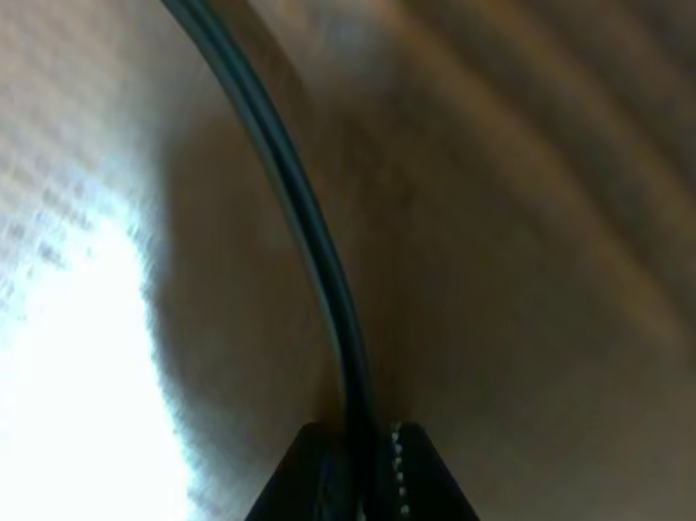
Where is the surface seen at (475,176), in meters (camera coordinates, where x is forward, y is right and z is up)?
(0.085, 0.019, 0.012)

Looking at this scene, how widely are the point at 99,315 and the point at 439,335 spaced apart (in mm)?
52

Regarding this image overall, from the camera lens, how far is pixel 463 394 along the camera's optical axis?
9.6 cm

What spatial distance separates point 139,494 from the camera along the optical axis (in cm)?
9.8

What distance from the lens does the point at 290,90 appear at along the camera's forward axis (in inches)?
3.13

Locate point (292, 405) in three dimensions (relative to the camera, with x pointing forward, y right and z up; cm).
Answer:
(9.4, -0.9, -2.3)

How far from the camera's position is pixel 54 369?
9.0 cm

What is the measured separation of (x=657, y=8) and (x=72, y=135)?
83 millimetres

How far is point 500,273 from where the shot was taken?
90mm

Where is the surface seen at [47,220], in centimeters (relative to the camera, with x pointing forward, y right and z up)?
(8.3, -4.2, 0.6)

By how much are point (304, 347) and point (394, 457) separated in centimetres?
2.1

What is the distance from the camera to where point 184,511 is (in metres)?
0.100

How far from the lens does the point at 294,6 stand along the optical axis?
0.077 meters

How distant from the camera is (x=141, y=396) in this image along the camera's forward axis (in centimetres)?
9.2

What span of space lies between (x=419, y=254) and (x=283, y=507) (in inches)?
1.59

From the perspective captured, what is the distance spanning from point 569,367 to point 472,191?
0.035m

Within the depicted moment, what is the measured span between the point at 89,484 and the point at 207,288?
0.040 m

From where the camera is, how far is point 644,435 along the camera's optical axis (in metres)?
0.101
